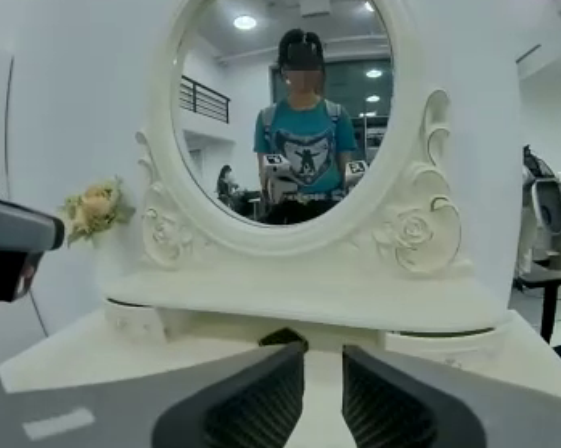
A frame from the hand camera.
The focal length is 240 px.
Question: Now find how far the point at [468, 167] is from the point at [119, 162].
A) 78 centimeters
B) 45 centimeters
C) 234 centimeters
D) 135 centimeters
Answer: A

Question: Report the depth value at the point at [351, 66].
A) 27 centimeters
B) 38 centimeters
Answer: B

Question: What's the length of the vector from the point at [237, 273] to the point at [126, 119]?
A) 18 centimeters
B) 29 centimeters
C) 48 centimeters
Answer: C

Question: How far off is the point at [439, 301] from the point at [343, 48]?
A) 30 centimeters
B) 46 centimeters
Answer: B

